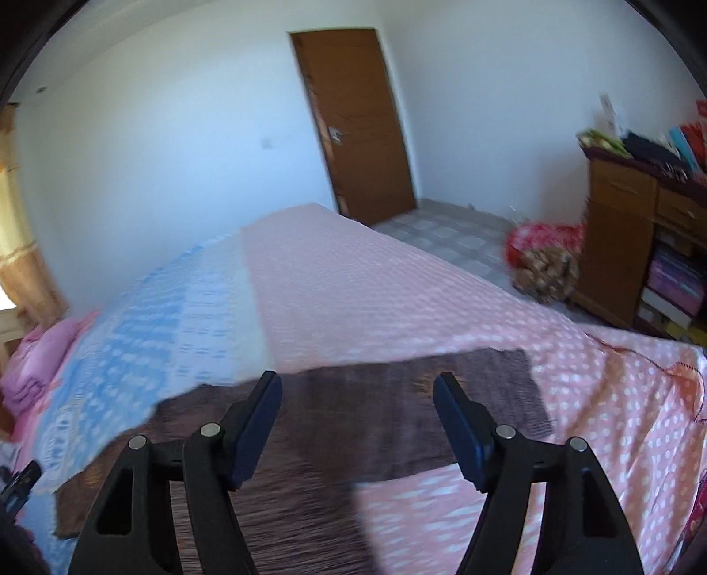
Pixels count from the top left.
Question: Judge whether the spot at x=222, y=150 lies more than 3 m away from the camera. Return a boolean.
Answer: false

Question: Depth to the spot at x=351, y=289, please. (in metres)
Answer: 0.5 m

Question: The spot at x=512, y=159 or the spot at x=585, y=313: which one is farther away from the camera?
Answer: the spot at x=512, y=159

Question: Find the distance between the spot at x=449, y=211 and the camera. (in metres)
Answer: 2.4 m

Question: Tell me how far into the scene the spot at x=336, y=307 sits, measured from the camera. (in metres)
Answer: 0.5 m

